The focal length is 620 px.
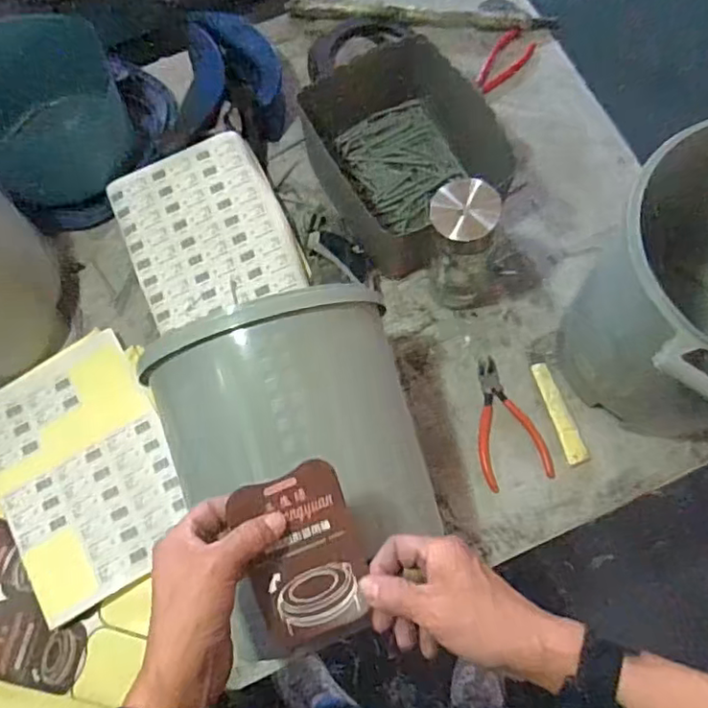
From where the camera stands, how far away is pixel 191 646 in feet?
1.070

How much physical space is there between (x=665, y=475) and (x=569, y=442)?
105 mm

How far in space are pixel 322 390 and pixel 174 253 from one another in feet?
1.174

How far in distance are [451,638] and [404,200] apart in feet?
1.869

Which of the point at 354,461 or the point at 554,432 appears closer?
the point at 354,461

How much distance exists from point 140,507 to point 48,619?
0.135 meters

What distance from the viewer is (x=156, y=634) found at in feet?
1.090

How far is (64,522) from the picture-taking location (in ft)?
2.133

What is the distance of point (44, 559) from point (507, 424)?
515 mm

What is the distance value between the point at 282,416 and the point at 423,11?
687 mm

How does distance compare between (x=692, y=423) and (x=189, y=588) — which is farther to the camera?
(x=692, y=423)

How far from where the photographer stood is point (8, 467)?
0.690 m

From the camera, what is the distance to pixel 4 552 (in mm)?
647

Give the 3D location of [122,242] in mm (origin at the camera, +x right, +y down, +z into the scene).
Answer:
(-295, -142, 786)

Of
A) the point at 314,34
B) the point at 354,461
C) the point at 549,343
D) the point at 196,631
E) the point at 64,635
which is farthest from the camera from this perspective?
the point at 314,34

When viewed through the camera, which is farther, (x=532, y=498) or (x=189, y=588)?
(x=532, y=498)

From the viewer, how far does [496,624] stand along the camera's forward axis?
1.139 feet

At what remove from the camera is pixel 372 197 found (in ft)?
2.615

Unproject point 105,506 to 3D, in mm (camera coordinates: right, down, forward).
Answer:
(-266, 163, 659)

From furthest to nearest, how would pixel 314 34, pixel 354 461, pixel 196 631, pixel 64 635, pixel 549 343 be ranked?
pixel 314 34 → pixel 549 343 → pixel 64 635 → pixel 354 461 → pixel 196 631

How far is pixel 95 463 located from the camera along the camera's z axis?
68.2 cm

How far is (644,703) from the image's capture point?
12.16 inches

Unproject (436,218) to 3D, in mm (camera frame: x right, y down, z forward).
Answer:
(80, -132, 599)
